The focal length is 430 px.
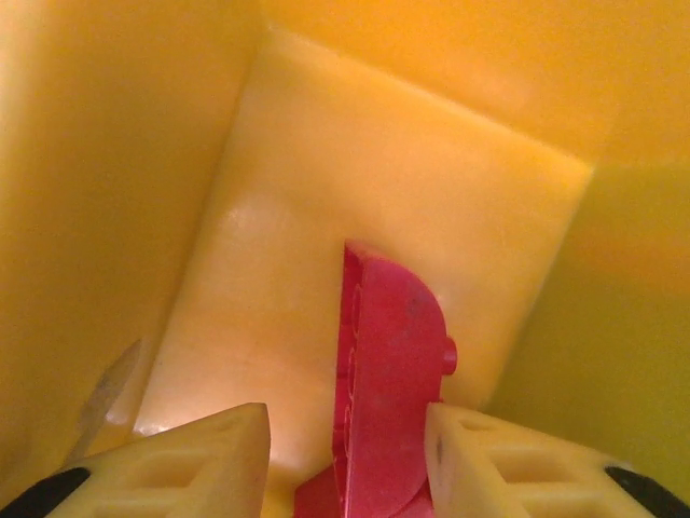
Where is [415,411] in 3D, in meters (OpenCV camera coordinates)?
(0.016, 0.033, 0.093)

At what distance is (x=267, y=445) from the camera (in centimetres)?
9.1

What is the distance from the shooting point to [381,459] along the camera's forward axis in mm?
93

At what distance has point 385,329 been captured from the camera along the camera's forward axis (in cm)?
9.2

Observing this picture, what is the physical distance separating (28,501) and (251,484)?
3.4cm

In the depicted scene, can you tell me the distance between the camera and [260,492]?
0.278 ft

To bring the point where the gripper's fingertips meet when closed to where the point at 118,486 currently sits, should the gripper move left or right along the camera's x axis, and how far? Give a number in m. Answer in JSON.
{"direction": "left", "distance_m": 0.033}

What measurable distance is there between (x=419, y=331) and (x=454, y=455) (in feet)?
0.091

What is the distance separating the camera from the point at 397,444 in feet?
0.306

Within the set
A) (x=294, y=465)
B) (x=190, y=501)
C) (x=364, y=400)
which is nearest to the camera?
(x=190, y=501)

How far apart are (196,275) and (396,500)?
81 millimetres

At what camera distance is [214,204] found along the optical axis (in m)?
0.124

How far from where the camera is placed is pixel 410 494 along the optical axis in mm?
94

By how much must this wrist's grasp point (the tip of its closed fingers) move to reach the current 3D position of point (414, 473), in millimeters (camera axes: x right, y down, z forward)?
(15, 12, 1)

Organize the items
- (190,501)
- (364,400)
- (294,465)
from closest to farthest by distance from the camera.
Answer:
1. (190,501)
2. (364,400)
3. (294,465)

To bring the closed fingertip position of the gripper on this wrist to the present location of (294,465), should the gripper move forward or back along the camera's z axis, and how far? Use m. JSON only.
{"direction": "forward", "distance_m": 0.046}

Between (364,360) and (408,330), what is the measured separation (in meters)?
0.011

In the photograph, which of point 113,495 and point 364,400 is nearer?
point 113,495

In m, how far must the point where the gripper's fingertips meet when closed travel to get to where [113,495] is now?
0.049

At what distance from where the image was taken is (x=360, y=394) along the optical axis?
9.2 centimetres

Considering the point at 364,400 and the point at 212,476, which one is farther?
the point at 364,400

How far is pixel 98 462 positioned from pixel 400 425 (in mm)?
58

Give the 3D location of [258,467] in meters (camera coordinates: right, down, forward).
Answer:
(-0.017, 0.040, 0.082)

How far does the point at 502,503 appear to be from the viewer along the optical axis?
0.181 feet

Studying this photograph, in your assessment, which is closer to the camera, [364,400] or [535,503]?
[535,503]

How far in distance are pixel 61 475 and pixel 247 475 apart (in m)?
0.028

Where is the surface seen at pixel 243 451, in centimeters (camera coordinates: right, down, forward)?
(-1.7, 3.2, 7.2)
